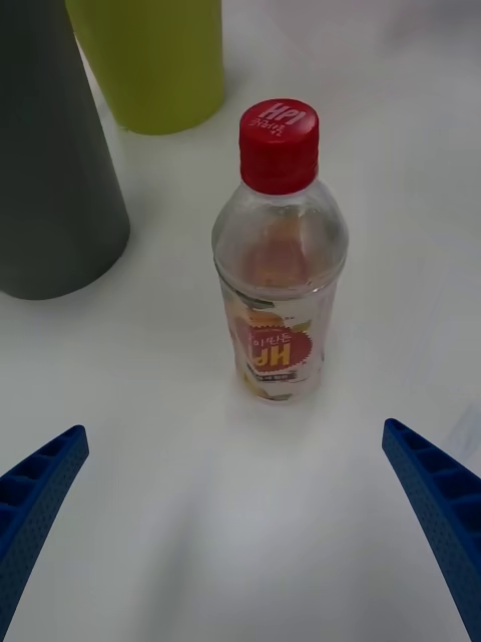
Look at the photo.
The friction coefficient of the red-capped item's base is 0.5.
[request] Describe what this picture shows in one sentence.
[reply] A clear plastic bottle with a red cap stands on a white surface between two open blue gripper fingers, with a dark grey object and a yellow-green object behind it.
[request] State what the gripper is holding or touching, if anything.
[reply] The gripper isn't holding or touching anything.
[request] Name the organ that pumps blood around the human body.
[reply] The heart pumps blood around the human body.
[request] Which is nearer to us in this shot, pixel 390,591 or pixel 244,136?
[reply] pixel 244,136
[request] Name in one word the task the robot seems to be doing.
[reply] Grasping
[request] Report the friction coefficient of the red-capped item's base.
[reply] The friction coefficient of its base is 0.5.
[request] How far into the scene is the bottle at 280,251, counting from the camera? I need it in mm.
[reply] 173 millimeters
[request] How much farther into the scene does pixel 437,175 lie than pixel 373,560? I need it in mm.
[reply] 164 millimeters
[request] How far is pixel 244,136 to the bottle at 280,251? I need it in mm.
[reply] 49 millimeters
